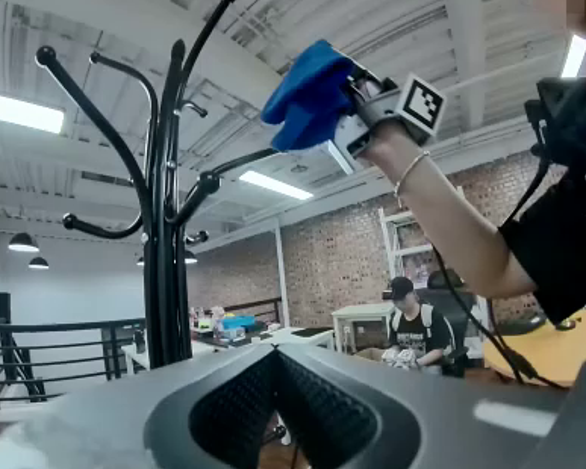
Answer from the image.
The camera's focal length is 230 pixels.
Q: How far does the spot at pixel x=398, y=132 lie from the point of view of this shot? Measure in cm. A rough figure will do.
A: approx. 27 cm
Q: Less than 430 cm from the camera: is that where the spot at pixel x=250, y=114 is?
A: yes
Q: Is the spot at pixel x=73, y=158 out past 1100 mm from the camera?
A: yes
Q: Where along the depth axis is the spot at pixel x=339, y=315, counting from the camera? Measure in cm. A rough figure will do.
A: approx. 303 cm
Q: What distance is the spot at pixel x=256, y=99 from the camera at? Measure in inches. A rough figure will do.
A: approx. 62 in
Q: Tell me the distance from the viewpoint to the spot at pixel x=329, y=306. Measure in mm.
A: approx. 3832 mm
